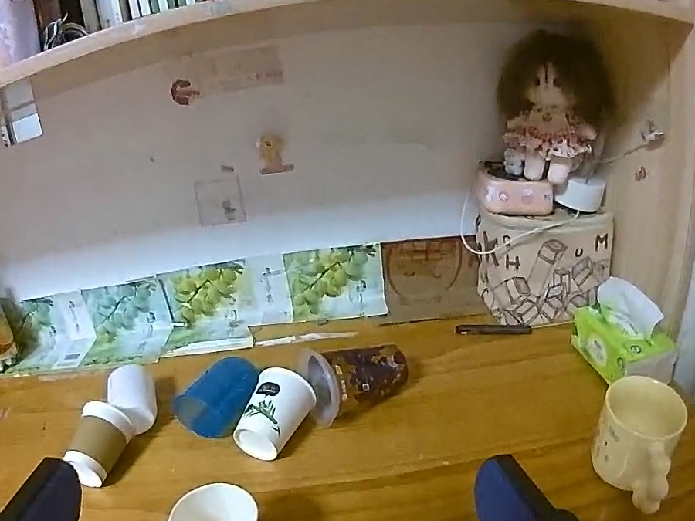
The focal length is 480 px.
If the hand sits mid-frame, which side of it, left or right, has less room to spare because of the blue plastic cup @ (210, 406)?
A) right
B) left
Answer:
B) left
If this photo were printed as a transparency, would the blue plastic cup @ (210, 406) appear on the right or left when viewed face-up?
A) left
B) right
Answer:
A) left
